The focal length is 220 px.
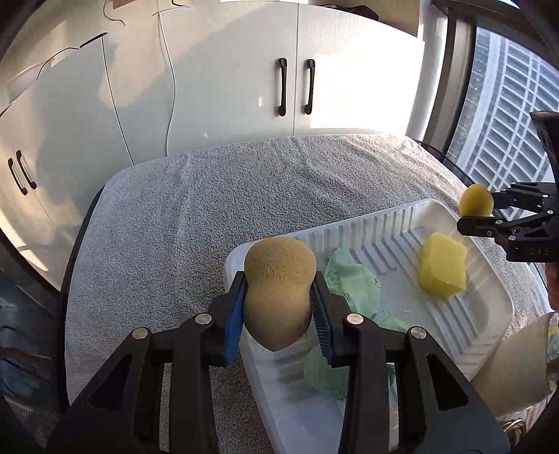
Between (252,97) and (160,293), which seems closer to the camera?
(160,293)

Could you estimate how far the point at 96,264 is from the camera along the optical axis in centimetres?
18.7

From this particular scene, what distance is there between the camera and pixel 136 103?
0.31 m

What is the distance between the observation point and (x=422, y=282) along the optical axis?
173mm

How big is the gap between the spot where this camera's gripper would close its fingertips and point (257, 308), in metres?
0.04

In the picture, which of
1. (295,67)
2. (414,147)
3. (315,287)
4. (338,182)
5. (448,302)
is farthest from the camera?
(414,147)

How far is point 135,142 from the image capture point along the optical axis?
1.207ft

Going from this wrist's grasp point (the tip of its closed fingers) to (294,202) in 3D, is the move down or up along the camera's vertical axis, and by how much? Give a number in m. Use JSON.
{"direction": "up", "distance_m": 0.060}

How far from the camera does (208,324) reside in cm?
7.2

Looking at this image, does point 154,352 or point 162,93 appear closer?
point 154,352

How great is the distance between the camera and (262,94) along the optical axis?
388mm

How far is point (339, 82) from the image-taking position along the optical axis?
0.40 meters

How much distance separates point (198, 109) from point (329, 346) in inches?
17.53

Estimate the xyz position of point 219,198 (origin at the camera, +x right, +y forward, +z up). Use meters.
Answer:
(-0.074, 0.266, 0.031)

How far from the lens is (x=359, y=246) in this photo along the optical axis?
0.21 metres

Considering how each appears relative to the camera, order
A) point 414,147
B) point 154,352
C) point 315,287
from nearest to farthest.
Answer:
point 154,352, point 315,287, point 414,147

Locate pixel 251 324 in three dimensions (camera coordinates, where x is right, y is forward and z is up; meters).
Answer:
(-0.012, 0.092, -0.047)

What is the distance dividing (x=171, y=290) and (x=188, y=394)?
0.513 feet

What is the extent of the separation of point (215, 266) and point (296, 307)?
127 mm

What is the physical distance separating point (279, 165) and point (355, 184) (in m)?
0.12

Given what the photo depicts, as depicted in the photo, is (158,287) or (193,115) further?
(193,115)

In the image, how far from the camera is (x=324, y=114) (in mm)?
459

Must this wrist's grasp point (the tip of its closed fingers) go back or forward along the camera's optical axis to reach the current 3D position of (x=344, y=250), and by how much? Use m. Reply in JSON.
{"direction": "forward", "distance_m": 0.074}

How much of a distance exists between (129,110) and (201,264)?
14.43 inches

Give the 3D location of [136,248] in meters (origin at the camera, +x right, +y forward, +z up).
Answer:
(-0.163, 0.211, -0.029)

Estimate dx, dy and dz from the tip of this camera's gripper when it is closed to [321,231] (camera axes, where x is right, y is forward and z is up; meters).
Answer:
(0.041, 0.063, 0.028)

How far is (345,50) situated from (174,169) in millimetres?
433
